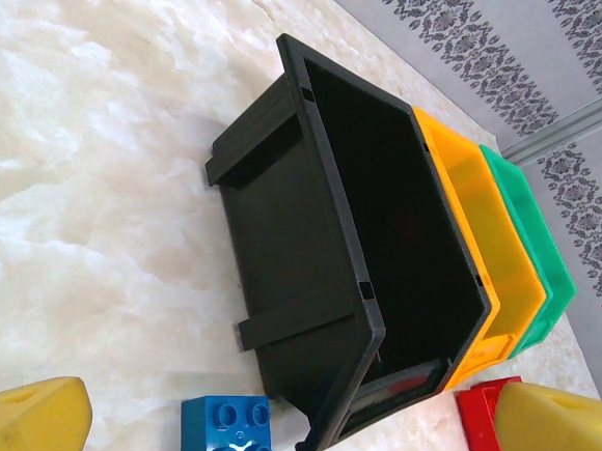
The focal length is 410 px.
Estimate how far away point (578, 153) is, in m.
0.75
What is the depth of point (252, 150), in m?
0.20
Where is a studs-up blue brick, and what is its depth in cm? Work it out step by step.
Position in the image: (225, 429)
Edges: (181, 446), (270, 446)
Apparent size = 270 − 181 = 89 px
True size ≈ 3.5 cm
Distance = focal length × true size / apparent size = 410 × 3.5 / 89 = 16.1 cm
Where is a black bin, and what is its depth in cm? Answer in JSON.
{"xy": [368, 303], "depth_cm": 15.0}
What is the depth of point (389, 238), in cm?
26.7
